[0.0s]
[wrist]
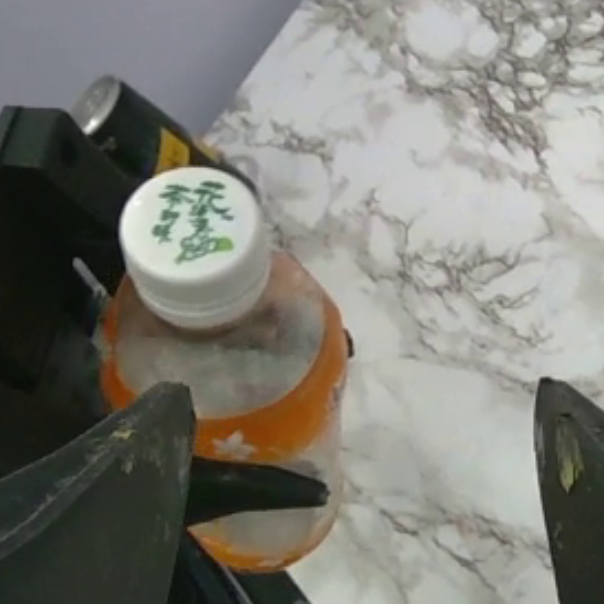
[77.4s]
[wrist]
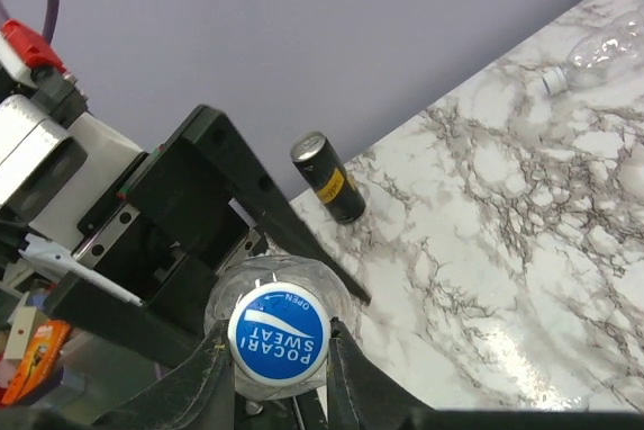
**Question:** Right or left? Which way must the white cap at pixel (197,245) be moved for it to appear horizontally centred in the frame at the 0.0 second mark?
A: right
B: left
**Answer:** A

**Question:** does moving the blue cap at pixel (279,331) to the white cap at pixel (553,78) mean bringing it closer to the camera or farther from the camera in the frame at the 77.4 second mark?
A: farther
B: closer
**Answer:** A

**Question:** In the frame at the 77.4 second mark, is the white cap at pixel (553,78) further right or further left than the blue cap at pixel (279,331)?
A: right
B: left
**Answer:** A

